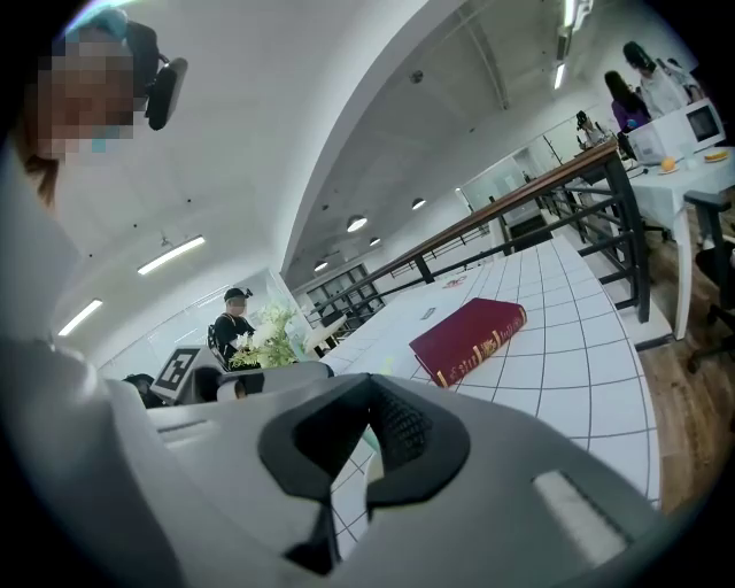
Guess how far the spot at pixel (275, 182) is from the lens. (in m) ~2.16 m
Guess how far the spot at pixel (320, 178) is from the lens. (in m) ~1.59 m
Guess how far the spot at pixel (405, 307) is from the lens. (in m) ~0.86 m
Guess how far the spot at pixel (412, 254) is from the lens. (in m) ~1.19 m
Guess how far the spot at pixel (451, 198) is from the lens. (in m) ~4.94 m
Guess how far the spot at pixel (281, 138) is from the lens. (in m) ~1.58 m
